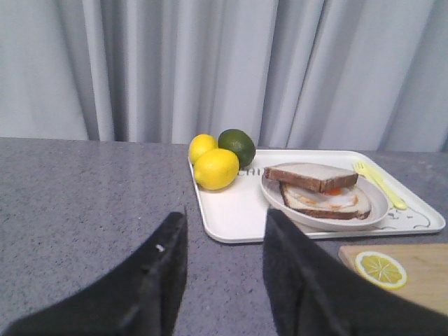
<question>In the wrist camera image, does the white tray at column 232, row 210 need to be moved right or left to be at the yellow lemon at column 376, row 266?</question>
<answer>Right.</answer>
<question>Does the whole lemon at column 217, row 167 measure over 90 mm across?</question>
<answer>No.</answer>
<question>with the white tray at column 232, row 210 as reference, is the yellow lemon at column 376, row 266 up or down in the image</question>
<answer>Down.</answer>
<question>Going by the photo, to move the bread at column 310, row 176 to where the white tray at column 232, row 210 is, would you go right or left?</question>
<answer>Left.</answer>
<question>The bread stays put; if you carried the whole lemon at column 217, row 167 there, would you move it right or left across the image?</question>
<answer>Right.</answer>
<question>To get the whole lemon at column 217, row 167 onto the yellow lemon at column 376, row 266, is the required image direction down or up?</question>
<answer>Down.</answer>
